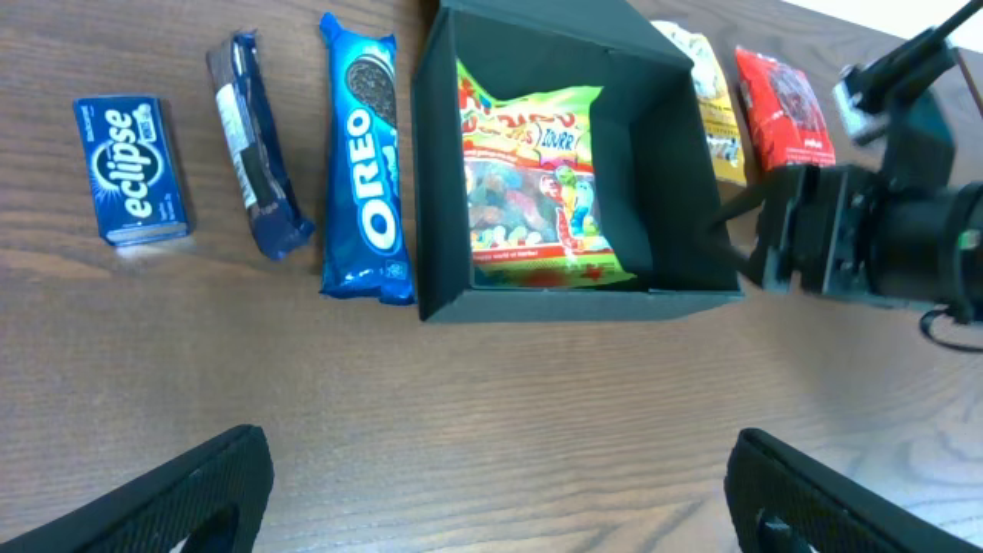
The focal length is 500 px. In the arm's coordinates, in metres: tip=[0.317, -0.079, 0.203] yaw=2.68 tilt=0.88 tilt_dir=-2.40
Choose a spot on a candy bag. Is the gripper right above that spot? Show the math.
Candy bag: at (541, 248)
Spot straight below the gripper: (339, 454)
Error right in the image ≈ 0.115 m
Error up in the image ≈ 0.134 m
Image right, in the arm's axes = (cos(yaw), sin(yaw)) = (cos(2.68), sin(2.68)) = (-0.895, 0.445)
Image up, in the arm's axes = (-sin(yaw), cos(yaw)) = (-0.445, -0.895)
Move = error right * image right + error up * image up = 0.115 * (-0.895, 0.445) + 0.134 * (-0.445, -0.895) = (-0.163, -0.069) m
New position = tip + move = (0.317, -0.079) + (-0.163, -0.069) = (0.154, -0.148) m
Length of the move = sqrt((-0.163)^2 + (-0.069)^2) = 0.177 m
Lined up (within 0.02 m)? 0.177 >= 0.02, so no
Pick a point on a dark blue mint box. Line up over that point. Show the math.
Dark blue mint box: at (142, 215)
Spot straight below the gripper: (339, 454)
Error right in the image ≈ -0.115 m
Error up in the image ≈ 0.114 m
Image right, in the arm's axes = (cos(yaw), sin(yaw)) = (cos(2.68), sin(2.68)) = (-0.895, 0.445)
Image up, in the arm's axes = (-sin(yaw), cos(yaw)) = (-0.445, -0.895)
Move = error right * image right + error up * image up = -0.115 * (-0.895, 0.445) + 0.114 * (-0.445, -0.895) = (0.052, -0.153) m
New position = tip + move = (0.317, -0.079) + (0.052, -0.153) = (0.369, -0.232) m
Length of the move = sqrt(0.052^2 + (-0.153)^2) = 0.162 m
Lined up before moving (within 0.02 m)? 0.162 >= 0.02, so no
